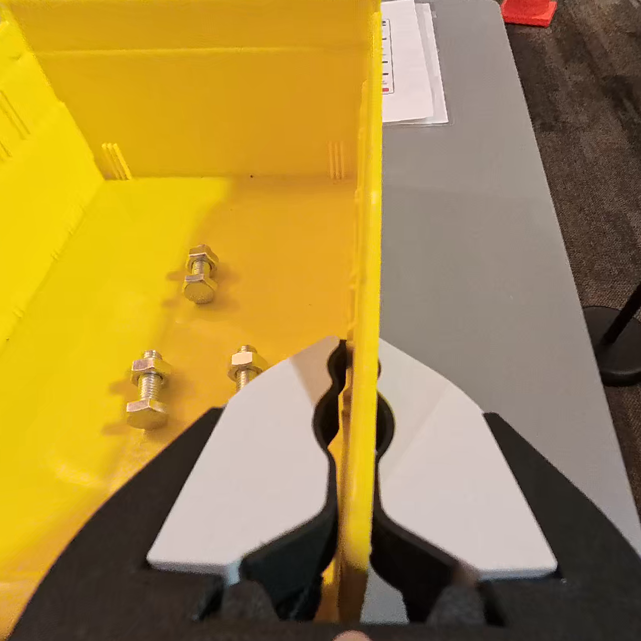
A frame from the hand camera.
Operator: What's the depth to the surface at (224, 431)? No need to be exact. Tell me briefly.
Robot: Roughly 9 cm.
Operator: What's the depth to the surface at (388, 511)? No need to be exact. Tell me briefly.
Robot: Roughly 7 cm.
Operator: What's the depth to the surface at (226, 331)? No need to be exact. Tell me briefly.
Robot: Roughly 23 cm.
